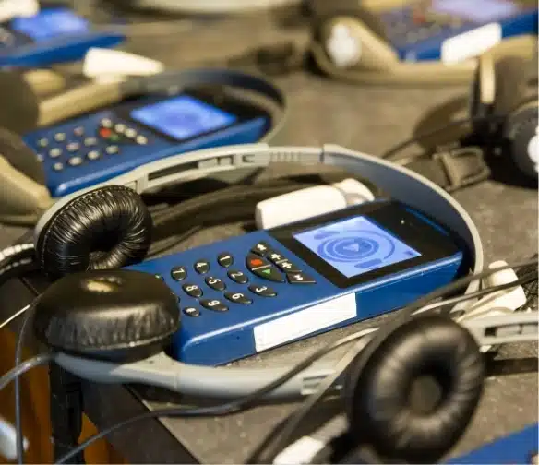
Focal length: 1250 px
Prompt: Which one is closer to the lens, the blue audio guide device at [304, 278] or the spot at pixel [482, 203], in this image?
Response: Going with the blue audio guide device at [304, 278].

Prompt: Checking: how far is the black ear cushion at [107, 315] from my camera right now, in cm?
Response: The camera is 45.9 centimetres from the black ear cushion at [107, 315].

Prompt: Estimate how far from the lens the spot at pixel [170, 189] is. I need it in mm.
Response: Approximately 617 millimetres.

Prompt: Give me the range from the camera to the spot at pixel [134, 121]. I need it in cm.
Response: Close to 68.4 centimetres.

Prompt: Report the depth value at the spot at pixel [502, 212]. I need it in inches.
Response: I'd say 24.2 inches.

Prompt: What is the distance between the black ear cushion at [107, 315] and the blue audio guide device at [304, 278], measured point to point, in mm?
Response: My estimate is 94 millimetres.

